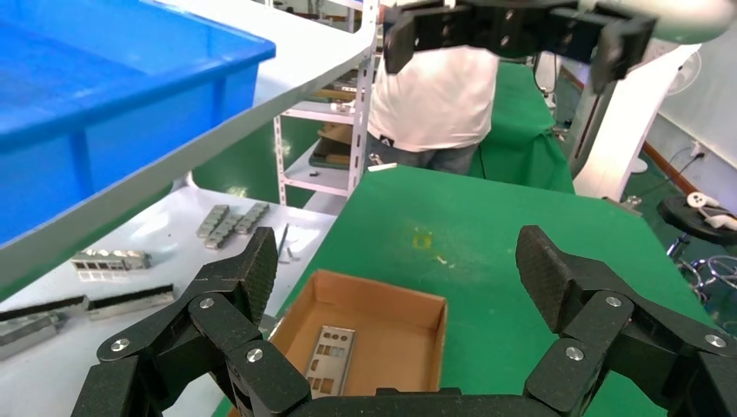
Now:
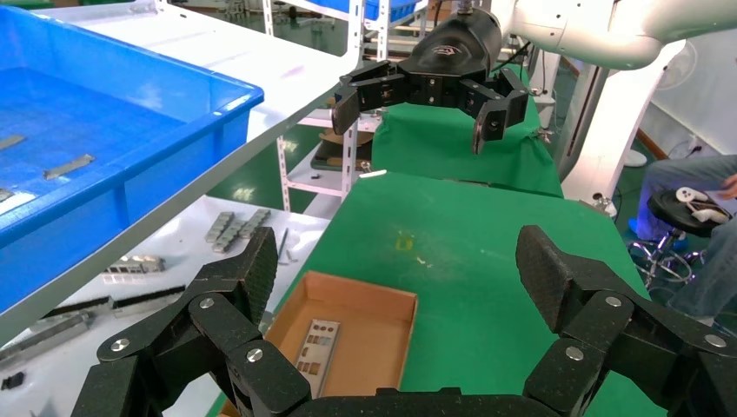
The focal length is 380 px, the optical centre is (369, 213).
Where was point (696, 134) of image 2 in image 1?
[699, 140]
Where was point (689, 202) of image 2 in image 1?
[701, 208]
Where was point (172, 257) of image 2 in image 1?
[159, 253]
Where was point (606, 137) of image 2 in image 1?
[616, 139]
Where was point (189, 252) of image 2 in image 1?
[179, 248]
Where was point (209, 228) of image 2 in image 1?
[202, 222]
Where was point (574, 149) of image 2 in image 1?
[582, 151]
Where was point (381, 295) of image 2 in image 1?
[404, 299]
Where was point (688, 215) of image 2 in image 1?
[701, 221]
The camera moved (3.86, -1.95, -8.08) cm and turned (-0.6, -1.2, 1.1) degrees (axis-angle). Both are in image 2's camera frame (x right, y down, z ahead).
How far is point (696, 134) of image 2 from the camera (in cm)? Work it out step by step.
Match in image 1: (699, 140)
Lens distortion: small
Corrected for the turn = (699, 140) rotated by (0.6, 1.2, -1.1) degrees = (712, 128)
Disparity in x = 712 - 696 = 16 px
Pixels from centre = 712 - 369 = 343 px
Depth = (focal length * move right - pixels from centre * move ahead) / disparity = (380 * 3.86 - 343 * (-8.08)) / 16 = (1466.8 - (-2771.44)) / 16 = 4238.24 / 16 = 264.9 cm
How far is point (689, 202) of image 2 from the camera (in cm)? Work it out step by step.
Match in image 1: (701, 208)
Lens distortion: small
Corrected for the turn = (701, 208) rotated by (0.6, 1.2, -1.1) degrees = (715, 197)
Disparity in x = 715 - 689 = 26 px
Pixels from centre = 715 - 369 = 346 px
Depth = (focal length * move right - pixels from centre * move ahead) / disparity = (380 * 3.86 - 346 * (-8.08)) / 26 = (1466.8 - (-2795.68)) / 26 = 4262.48 / 26 = 163.9 cm
